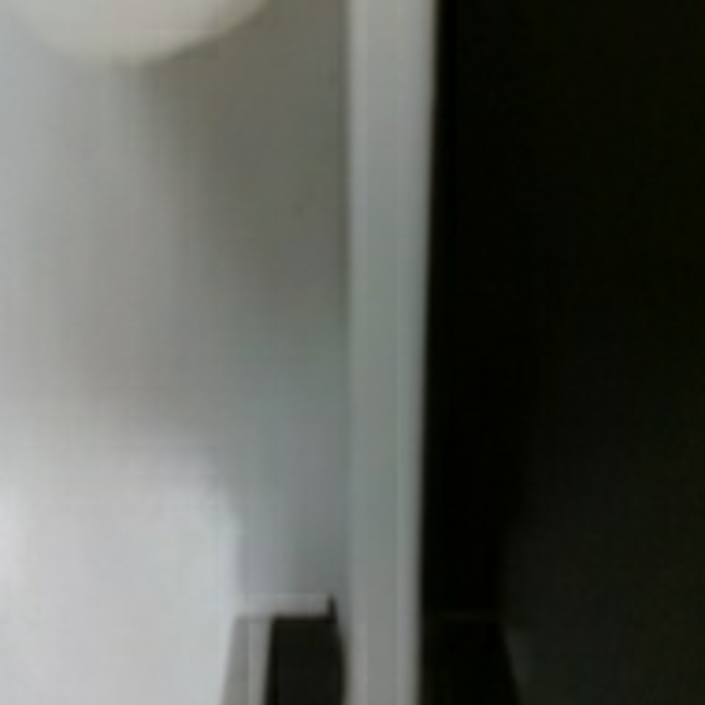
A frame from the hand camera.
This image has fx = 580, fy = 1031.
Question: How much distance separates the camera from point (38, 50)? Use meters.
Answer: It's roughly 0.069 m from the lens.

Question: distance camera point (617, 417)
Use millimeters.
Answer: It's about 88 mm away.

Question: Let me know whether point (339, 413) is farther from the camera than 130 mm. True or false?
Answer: False

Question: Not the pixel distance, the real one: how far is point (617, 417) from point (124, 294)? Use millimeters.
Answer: They're about 72 mm apart.

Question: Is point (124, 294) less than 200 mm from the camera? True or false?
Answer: True

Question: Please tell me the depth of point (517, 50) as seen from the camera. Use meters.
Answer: It's about 0.078 m away.

